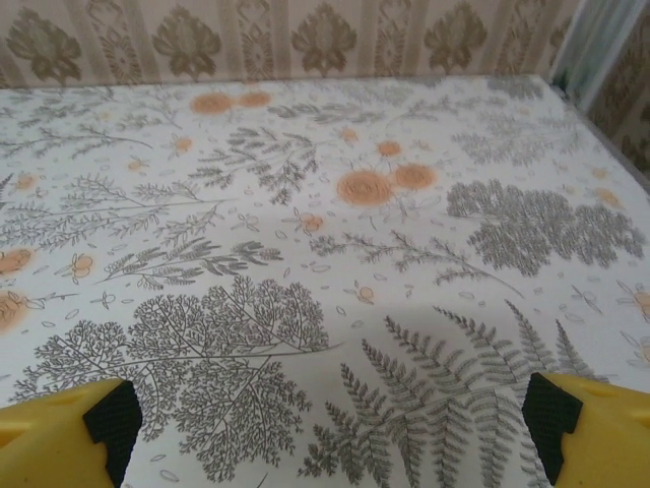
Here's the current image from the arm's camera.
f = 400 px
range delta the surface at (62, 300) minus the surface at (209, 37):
-0.173 metres
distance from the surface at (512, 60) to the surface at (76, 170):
0.454 metres
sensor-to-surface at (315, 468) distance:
0.172 metres
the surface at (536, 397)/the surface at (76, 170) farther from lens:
the surface at (76, 170)
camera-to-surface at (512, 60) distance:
0.445 metres
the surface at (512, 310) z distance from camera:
0.226 metres
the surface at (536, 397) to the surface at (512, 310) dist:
0.148 metres
